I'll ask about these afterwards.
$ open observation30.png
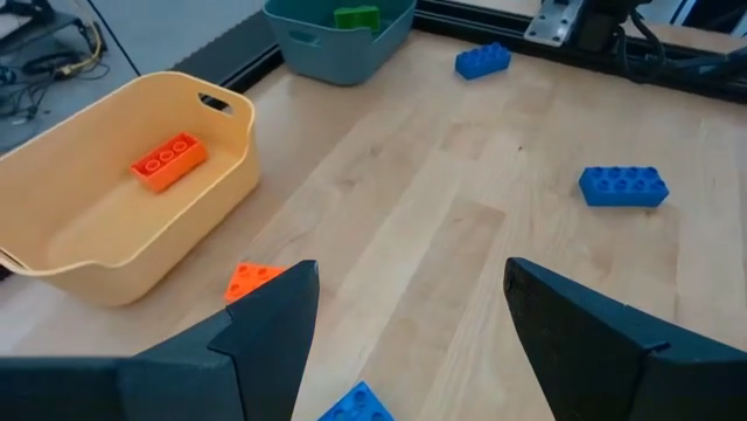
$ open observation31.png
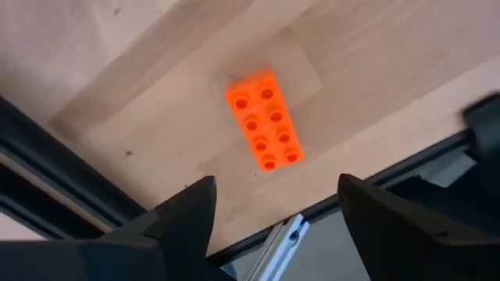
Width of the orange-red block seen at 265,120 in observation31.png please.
0.031 m
